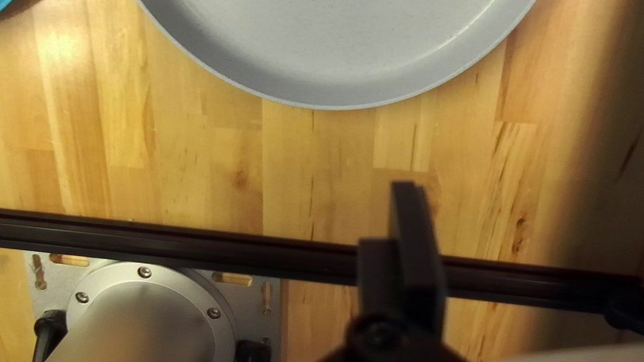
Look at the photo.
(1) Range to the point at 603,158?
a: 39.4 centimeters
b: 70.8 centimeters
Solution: a
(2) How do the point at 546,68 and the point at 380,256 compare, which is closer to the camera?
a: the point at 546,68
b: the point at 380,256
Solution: b
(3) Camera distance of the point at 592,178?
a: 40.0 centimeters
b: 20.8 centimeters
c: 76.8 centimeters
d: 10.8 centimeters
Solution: a
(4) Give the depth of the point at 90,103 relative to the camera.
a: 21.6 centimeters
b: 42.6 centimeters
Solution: b
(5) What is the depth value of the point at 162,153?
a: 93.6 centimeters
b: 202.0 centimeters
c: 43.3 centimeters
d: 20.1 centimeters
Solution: c
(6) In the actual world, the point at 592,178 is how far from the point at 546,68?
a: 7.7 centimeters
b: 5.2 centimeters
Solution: a
